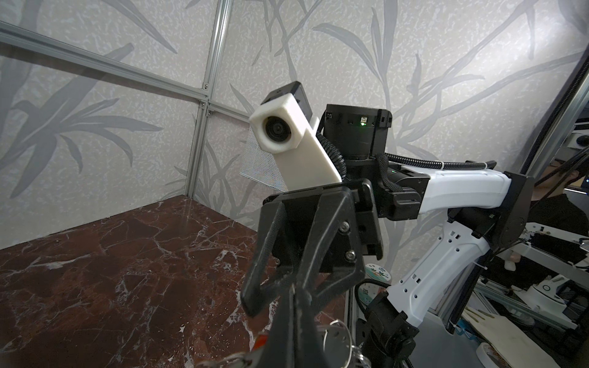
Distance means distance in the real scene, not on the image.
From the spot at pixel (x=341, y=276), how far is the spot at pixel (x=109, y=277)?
Best guess: 526 millimeters.
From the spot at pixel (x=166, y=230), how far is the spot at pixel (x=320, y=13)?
Best guess: 794 millimeters.
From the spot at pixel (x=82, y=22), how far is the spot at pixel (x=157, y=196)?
Best guess: 491 millimeters.
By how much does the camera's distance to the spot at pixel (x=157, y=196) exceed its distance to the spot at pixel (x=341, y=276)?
That's about 616 millimeters.
